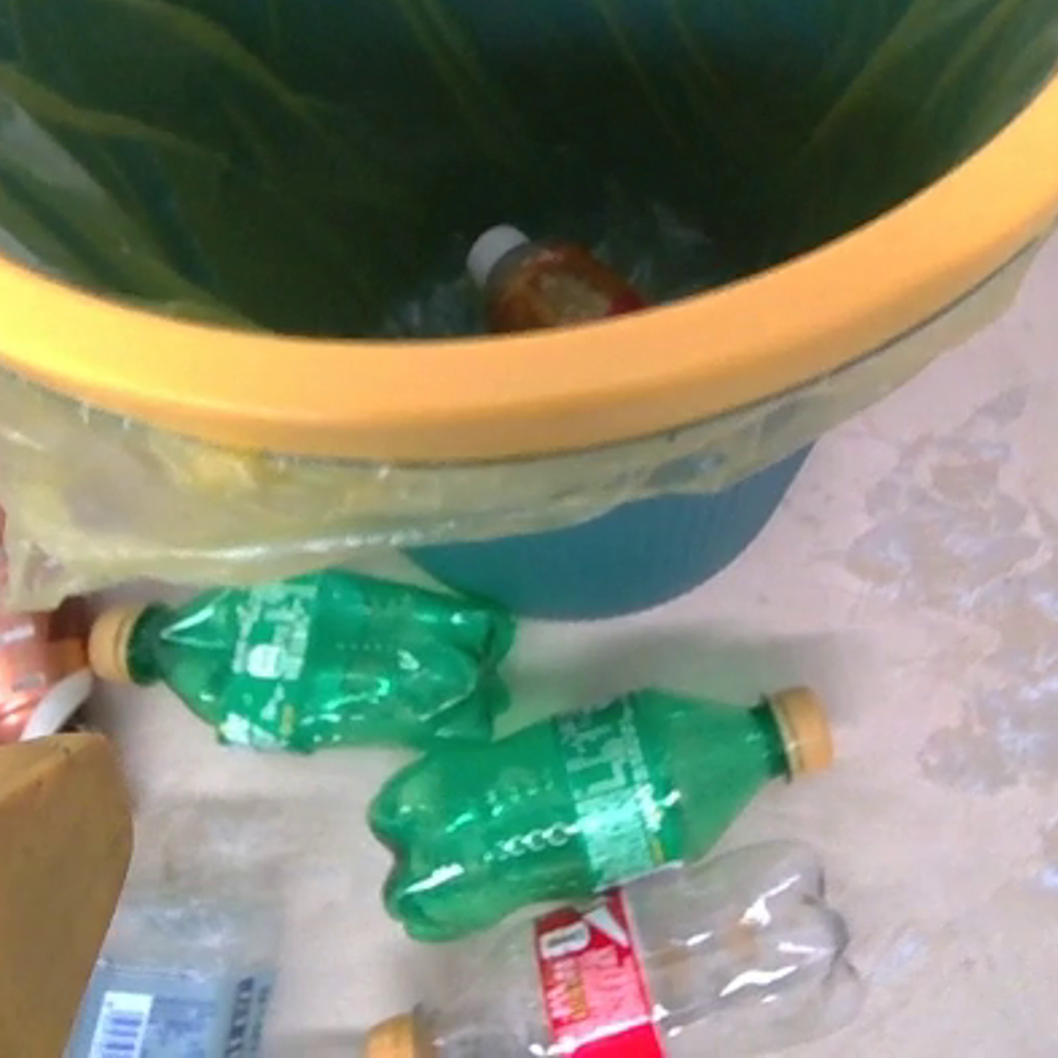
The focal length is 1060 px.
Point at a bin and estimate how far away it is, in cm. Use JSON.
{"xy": [116, 393], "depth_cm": 14.5}
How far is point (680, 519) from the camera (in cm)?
30.9
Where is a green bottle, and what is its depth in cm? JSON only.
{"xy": [600, 796], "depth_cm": 34.6}
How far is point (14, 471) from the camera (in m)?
0.22
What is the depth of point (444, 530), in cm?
21.4
